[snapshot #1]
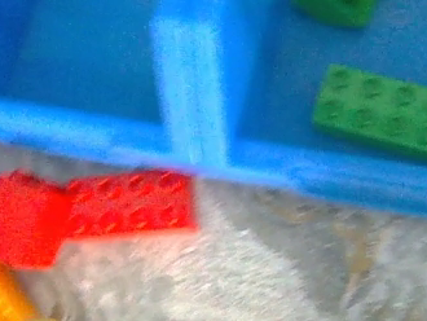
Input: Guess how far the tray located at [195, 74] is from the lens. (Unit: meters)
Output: 0.181 metres from the camera.
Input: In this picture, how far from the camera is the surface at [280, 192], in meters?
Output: The camera is 0.262 metres from the surface at [280, 192].
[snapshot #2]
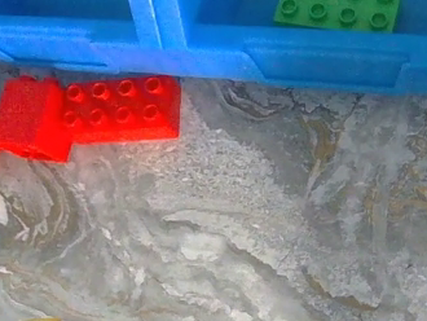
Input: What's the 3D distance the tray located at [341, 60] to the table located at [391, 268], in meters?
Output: I get 0.103 metres.
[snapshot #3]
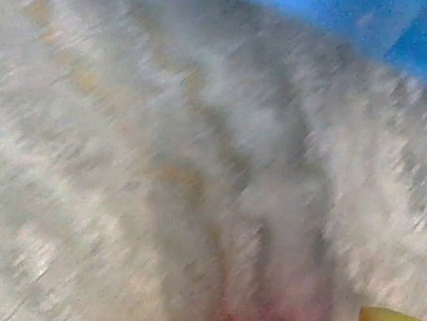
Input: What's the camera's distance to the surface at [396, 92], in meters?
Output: Depth: 0.101 metres.
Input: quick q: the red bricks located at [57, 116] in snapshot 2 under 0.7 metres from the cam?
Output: yes
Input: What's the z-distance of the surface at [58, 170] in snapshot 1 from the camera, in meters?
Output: Maybe 0.291 metres.
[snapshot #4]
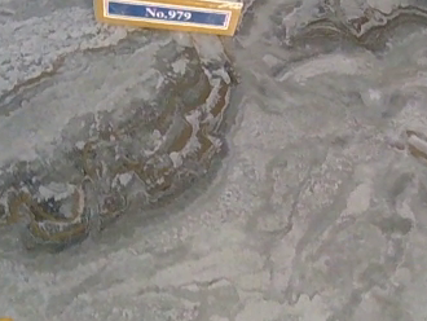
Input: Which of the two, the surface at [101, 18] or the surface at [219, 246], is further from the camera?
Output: The surface at [101, 18] is further away.
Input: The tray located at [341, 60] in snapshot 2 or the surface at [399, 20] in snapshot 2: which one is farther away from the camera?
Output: I'd go with the surface at [399, 20] in snapshot 2.
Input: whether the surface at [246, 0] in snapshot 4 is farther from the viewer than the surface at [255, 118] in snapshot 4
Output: yes
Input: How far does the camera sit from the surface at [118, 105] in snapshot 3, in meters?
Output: Around 0.106 metres.
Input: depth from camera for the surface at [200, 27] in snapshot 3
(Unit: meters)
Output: About 0.103 metres from the camera.
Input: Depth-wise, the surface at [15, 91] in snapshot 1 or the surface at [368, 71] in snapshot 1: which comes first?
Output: I'd say the surface at [368, 71] in snapshot 1.
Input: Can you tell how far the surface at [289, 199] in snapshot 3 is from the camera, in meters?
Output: About 0.104 metres.
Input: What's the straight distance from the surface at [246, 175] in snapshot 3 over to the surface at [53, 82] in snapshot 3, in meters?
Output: I'd say 0.044 metres.
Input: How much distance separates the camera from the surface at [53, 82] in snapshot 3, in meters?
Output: Approximately 0.107 metres.
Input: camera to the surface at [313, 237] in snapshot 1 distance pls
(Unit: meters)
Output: About 0.253 metres from the camera.
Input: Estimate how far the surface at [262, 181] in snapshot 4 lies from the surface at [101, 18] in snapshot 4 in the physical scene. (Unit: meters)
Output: My estimate is 0.095 metres.
